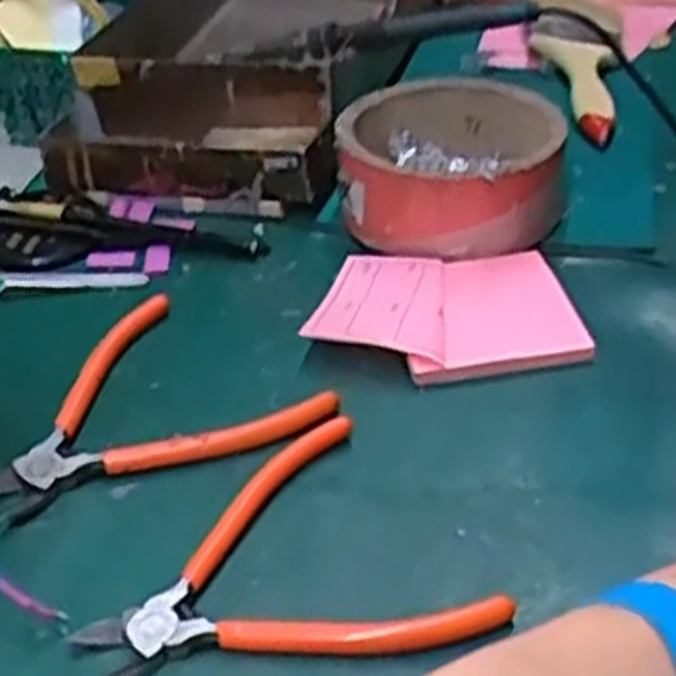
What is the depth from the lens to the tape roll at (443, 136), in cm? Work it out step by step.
Edge pixels: (338, 168), (564, 168)
True span parallel to the image plane ≈ 12.4 cm
Span in the image = 564 - 338 = 226 px
Focal length ≈ 1130 px
Distance from the camera = focal length * true span / span in the image = 1130 * 12.4 / 226 = 62.0 cm
